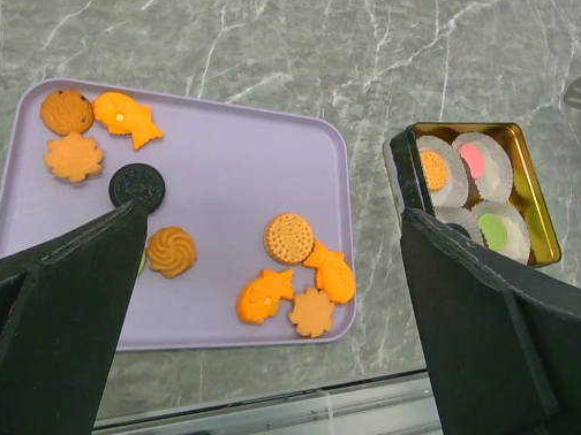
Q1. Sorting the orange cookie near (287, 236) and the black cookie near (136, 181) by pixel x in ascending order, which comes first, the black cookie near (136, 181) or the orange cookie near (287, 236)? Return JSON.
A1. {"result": "the black cookie"}

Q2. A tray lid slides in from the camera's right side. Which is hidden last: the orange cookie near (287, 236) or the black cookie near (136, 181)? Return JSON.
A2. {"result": "the black cookie"}

